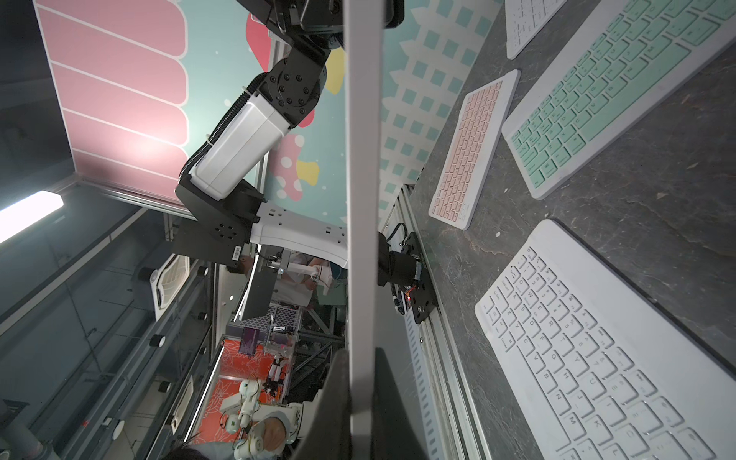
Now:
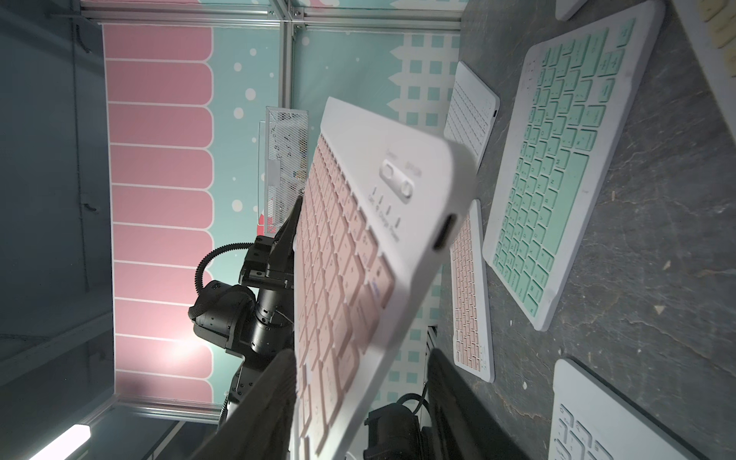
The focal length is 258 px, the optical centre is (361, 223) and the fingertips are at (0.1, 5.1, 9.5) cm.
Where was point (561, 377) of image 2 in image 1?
[540, 230]
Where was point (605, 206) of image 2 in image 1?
[670, 106]
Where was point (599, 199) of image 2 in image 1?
[668, 99]
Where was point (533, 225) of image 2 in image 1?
[579, 110]
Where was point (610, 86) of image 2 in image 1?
out of view
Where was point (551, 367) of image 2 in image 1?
[532, 224]
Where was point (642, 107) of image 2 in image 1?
out of view
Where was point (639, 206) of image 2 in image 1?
[704, 113]
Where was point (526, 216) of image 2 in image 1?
[576, 100]
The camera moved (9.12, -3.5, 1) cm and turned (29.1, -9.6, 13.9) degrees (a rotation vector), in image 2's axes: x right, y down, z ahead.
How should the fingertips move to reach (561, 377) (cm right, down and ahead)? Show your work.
Same point in image 1: (540, 230)
Lens distortion: small
Corrected for the turn = (540, 230) rotated by (-29.1, 9.6, -13.9) degrees = (655, 321)
Shift in x = 655 - 561 = 94 px
Pixels from centre = 655 - 361 = 294 px
Depth = (focal length · move right - pixels from centre · move ahead) / shift = (258 · 9.12 - 294 · 1) / 94 = (2352.96 - 294) / 94 = 2058.96 / 94 = 21.9 cm
Right of the camera ≈ 17.0 cm
Down from the camera ≈ 12.2 cm
Offset = (right, down, depth) - fingertips = (17.0, 12.2, 21.9) - (0.1, 5.1, 9.5) = (16.9, 7.1, 12.4) cm
Would closing now pinch that exact spot? no
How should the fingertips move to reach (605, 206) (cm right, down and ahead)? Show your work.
Same point in image 1: (670, 106)
Lens distortion: small, but non-square pixels can throw off triangulation
Depth ≈ 19.0 cm
Right of the camera = (x - centre x) · depth / focal length = (605 - 361) · 19.0 / 258 = 18.0 cm
Down from the camera = (y - centre y) · depth / focal length = (206 - 223) · 19.0 / 258 = -1.3 cm
Offset = (right, down, depth) - fingertips = (18.0, -1.3, 19.0) - (0.1, 5.1, 9.5) = (17.9, -6.4, 9.5) cm
Would closing now pinch that exact spot? no
